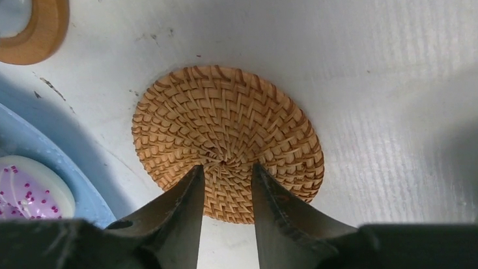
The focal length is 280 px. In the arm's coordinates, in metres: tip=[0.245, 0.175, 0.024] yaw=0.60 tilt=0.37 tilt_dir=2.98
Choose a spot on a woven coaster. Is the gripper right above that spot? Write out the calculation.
Woven coaster: pixel (217, 120)
Going straight down, the gripper lands at: (228, 168)
Offset right in the image ≈ -0.007 m
Offset up in the image ≈ 0.028 m
Image right, in the arm's axes = (cos(yaw), sin(yaw)) = (cos(0.60), sin(0.60)) = (0.825, 0.565)
Image up, in the arm's axes = (-sin(yaw), cos(yaw)) = (-0.565, 0.825)
Move = offset right * image right + offset up * image up = -0.007 * (0.825, 0.565) + 0.028 * (-0.565, 0.825) = (-0.022, 0.019) m
Target = tip + move = (0.245, 0.175) + (-0.022, 0.019) = (0.223, 0.194) m
Length of the move = sqrt((-0.022)^2 + 0.019^2) = 0.029 m
Lined up (within 0.02 m)? 0.029 >= 0.02, so no
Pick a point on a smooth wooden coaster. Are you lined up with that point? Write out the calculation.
Smooth wooden coaster: pixel (25, 49)
Going straight down, the gripper lands at: (228, 168)
Offset right in the image ≈ -0.109 m
Offset up in the image ≈ 0.055 m
Image right, in the arm's axes = (cos(yaw), sin(yaw)) = (cos(0.60), sin(0.60)) = (0.825, 0.565)
Image up, in the arm's axes = (-sin(yaw), cos(yaw)) = (-0.565, 0.825)
Move = offset right * image right + offset up * image up = -0.109 * (0.825, 0.565) + 0.055 * (-0.565, 0.825) = (-0.121, -0.016) m
Target = tip + move = (0.245, 0.175) + (-0.121, -0.016) = (0.124, 0.159) m
Length of the move = sqrt((-0.121)^2 + (-0.016)^2) = 0.122 m
Lined up (within 0.02 m)? 0.122 >= 0.02, so no
